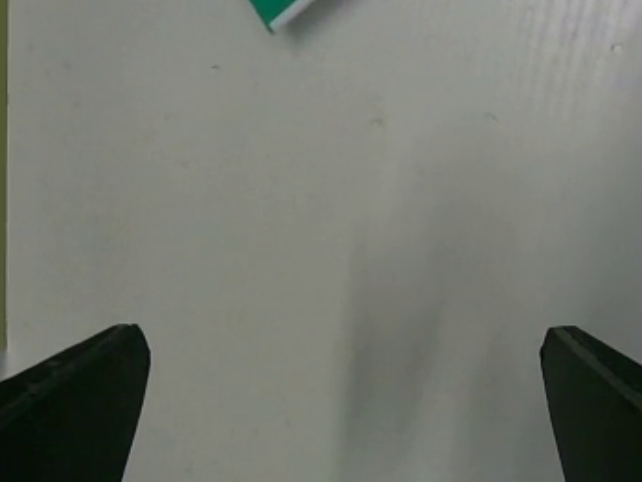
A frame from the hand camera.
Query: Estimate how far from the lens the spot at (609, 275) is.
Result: ~0.220 m
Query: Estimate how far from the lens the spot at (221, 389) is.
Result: ~0.296 m
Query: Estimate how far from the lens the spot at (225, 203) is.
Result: ~0.272 m
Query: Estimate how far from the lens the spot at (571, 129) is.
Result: ~0.214 m
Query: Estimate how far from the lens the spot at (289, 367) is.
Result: ~0.279 m
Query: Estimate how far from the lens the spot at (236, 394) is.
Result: ~0.293 m
